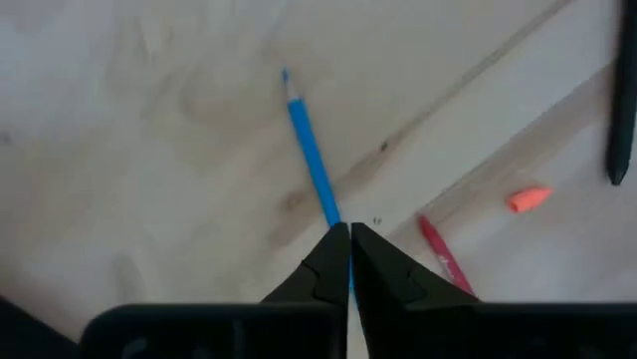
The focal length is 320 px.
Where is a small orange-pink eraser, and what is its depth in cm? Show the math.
Location: (528, 199)
Opposite edges: (508, 206), (551, 190)
Size in the image = sqrt((551 - 508)^2 + (206 - 190)^2) = 46 px
True size ≈ 2.6 cm
Depth = focal length * true size / size in the image = 320 * 2.6 / 46 = 18.1 cm
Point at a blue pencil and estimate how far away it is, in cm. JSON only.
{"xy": [300, 118], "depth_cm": 16.1}
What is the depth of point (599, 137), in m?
0.184
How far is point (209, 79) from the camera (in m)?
0.151
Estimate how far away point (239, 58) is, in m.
0.149
